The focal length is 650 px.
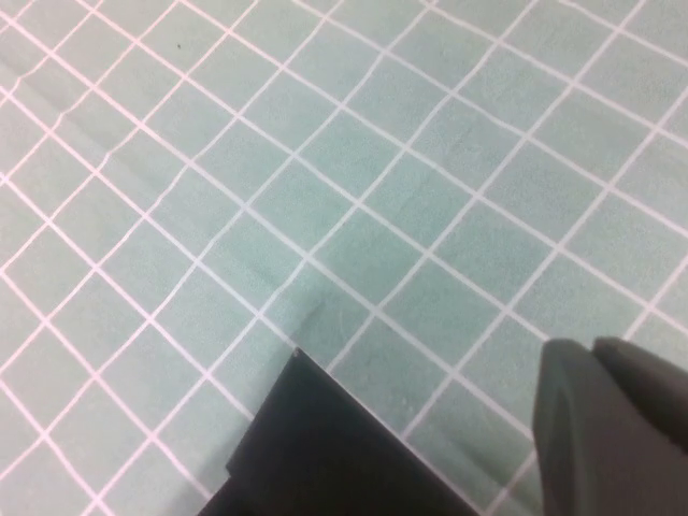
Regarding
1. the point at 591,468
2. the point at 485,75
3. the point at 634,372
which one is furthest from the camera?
the point at 485,75

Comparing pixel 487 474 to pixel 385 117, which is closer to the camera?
pixel 487 474

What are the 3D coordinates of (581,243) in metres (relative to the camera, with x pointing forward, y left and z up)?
(0.335, -0.122, 0.015)

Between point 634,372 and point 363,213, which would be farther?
point 363,213

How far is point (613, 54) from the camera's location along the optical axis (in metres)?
0.37

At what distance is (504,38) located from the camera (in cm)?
39.3

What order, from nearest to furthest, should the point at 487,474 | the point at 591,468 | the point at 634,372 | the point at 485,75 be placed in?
the point at 591,468 < the point at 634,372 < the point at 487,474 < the point at 485,75

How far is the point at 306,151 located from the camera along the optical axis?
394mm

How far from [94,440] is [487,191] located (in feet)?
0.82

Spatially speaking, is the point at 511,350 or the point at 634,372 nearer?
the point at 634,372

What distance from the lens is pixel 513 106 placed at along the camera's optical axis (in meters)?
0.37

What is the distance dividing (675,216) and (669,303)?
0.05 m

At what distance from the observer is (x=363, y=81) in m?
0.40

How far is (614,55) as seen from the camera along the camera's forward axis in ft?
1.22

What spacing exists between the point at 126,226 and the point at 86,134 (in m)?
0.08

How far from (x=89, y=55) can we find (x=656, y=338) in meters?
0.40

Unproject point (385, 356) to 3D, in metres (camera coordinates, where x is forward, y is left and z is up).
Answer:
(0.335, -0.022, -0.043)

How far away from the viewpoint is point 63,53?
466mm

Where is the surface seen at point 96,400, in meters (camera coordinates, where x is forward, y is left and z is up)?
(0.361, 0.135, -0.071)

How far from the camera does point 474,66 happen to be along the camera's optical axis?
0.39 meters

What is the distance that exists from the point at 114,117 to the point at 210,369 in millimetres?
193

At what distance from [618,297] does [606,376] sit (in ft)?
0.80

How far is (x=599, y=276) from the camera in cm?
32.7
